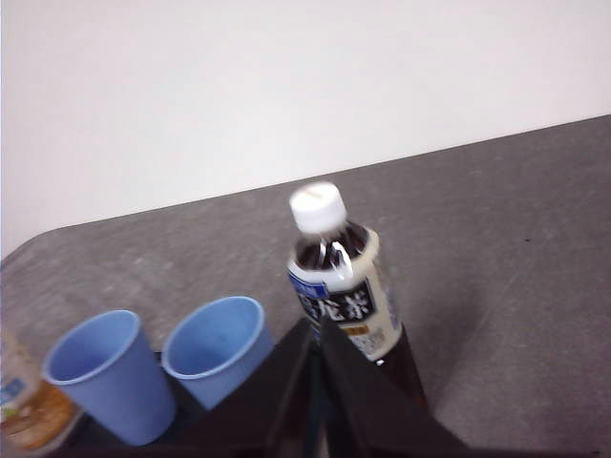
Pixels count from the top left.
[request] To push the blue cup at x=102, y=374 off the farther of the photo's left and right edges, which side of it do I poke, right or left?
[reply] Left
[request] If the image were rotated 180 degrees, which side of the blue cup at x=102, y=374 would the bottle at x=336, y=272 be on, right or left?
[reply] Left
